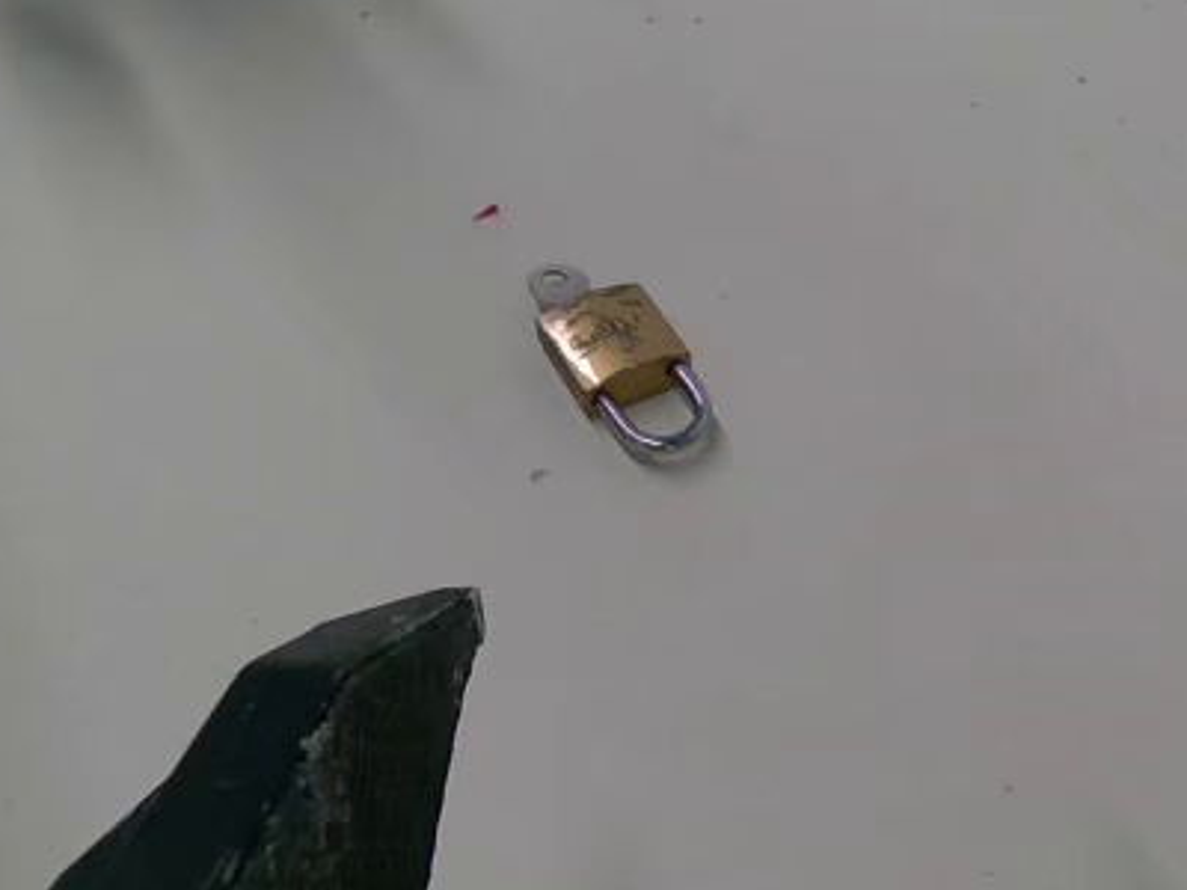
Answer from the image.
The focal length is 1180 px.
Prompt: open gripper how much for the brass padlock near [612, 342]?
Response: I'd put it at 0.9 inches.

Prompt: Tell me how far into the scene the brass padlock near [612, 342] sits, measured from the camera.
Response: Roughly 8.9 inches.

